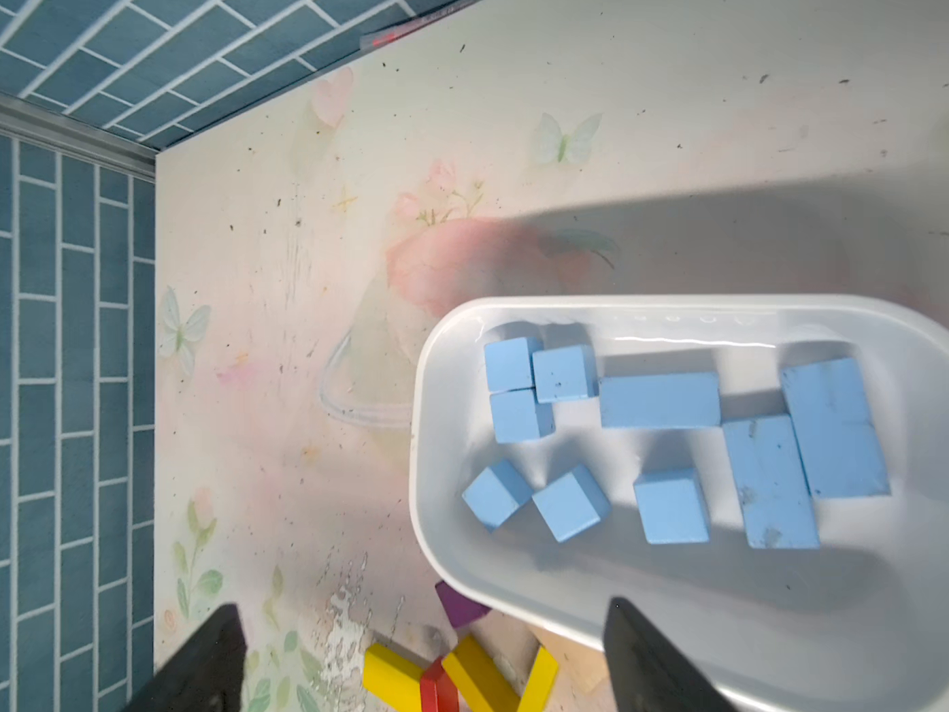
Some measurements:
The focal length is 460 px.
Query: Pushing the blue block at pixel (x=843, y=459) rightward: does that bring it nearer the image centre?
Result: No
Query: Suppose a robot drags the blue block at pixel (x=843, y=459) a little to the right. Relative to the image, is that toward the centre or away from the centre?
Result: Away from the centre
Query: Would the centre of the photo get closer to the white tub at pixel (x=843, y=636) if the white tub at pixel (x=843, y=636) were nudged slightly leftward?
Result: Yes
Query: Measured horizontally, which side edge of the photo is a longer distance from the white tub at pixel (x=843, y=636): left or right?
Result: Left
